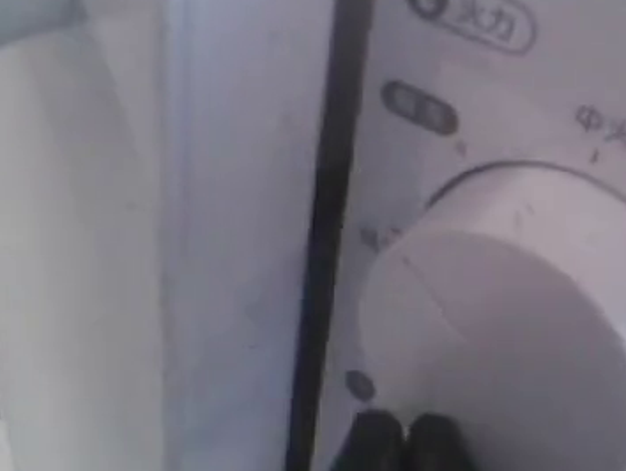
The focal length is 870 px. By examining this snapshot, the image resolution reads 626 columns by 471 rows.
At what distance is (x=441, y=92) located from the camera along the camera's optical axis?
113 mm

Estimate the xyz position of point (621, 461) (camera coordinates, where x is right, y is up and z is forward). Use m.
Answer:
(0.036, -0.026, 0.098)

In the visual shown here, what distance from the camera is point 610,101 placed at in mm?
100

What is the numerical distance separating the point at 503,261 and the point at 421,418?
0.026 metres

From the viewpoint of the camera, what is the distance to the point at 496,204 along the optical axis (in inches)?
4.02

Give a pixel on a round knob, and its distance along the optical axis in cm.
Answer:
(531, 365), 10.0 cm

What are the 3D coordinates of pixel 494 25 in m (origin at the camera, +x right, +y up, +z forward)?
(0.022, 0.026, 0.105)

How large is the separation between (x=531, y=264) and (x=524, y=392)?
0.017 m

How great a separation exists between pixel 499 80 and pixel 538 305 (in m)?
0.029

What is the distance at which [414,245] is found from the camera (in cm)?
10.4

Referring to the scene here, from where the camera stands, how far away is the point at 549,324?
0.097m

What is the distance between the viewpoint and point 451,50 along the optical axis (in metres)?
0.109

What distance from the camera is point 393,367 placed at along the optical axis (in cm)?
11.4

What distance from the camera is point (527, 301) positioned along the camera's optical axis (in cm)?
9.7
